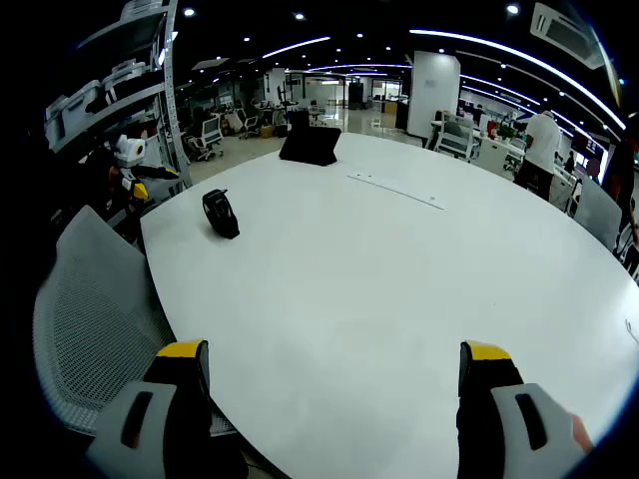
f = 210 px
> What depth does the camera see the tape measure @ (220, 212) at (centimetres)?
37.5 centimetres
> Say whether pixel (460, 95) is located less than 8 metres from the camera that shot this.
Yes
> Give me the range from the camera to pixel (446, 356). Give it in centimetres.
21.2 centimetres
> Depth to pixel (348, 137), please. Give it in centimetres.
108.9 centimetres
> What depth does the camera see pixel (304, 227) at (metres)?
0.424 metres
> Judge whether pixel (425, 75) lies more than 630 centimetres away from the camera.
No
